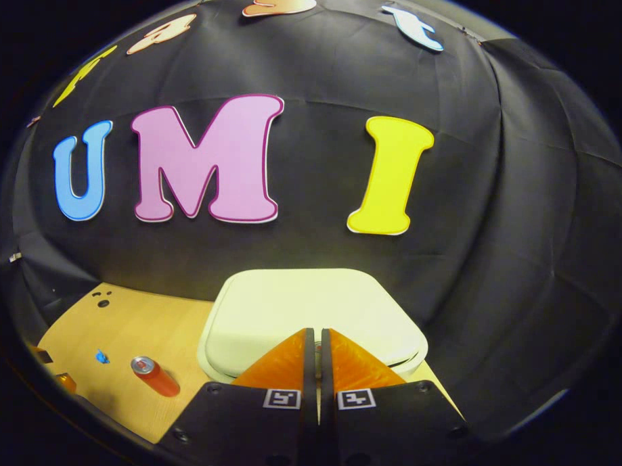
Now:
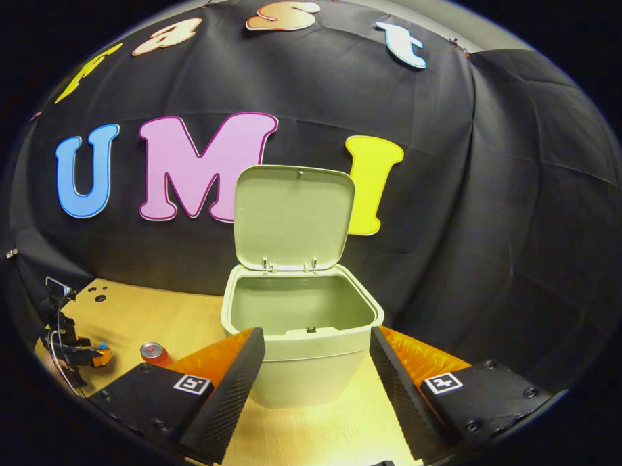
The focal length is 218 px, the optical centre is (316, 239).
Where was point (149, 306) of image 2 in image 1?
[153, 313]
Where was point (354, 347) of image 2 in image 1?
hidden
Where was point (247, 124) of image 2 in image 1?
[248, 108]
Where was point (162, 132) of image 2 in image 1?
[155, 124]
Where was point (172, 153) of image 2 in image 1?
[165, 146]
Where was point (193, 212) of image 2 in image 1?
[191, 211]
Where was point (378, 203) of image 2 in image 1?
[407, 197]
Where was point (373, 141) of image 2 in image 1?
[399, 123]
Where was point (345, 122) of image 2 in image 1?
[363, 101]
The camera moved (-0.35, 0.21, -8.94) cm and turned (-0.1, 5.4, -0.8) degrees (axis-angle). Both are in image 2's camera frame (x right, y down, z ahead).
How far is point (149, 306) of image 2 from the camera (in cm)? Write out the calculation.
In image 1: (153, 313)
Lens distortion: too large to triangulate
Estimated depth ≈ 55.7 cm
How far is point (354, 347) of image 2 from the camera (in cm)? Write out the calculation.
In image 1: hidden, so can't triangulate
Estimated depth ≈ 23.1 cm
